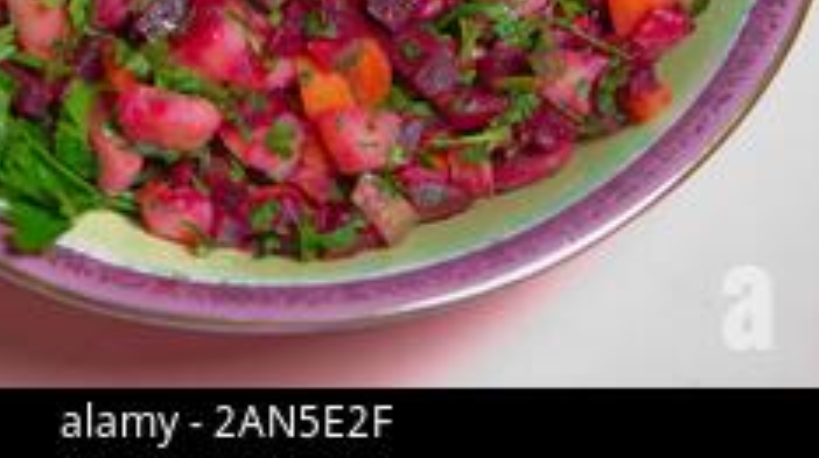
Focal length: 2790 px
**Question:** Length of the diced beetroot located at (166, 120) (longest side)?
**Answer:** 2.2 centimetres

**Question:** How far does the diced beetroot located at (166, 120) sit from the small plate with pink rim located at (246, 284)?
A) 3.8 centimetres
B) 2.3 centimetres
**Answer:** A) 3.8 centimetres

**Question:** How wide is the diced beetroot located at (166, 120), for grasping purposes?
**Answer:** 1.2 centimetres

